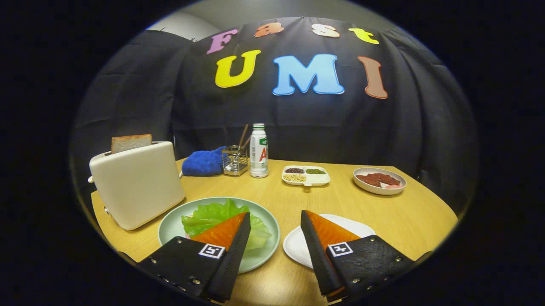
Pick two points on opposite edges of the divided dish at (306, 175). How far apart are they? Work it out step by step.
Real span ≈ 16.5 cm
Opposite edges: (281, 175), (330, 177)
Apparent span = √((330 - 281)² + (177 - 175)²) = 49 px
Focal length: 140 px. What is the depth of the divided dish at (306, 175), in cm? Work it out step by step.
Depth = focal length · real span / apparent span = 140 · 16.5 / 49 = 47.1 cm
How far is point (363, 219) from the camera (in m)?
0.22
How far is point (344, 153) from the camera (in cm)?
62.4
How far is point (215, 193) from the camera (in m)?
0.35
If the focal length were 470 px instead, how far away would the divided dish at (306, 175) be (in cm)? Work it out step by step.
Depth = focal length · real span / apparent span = 470 · 16.5 / 49 = 158.3 cm
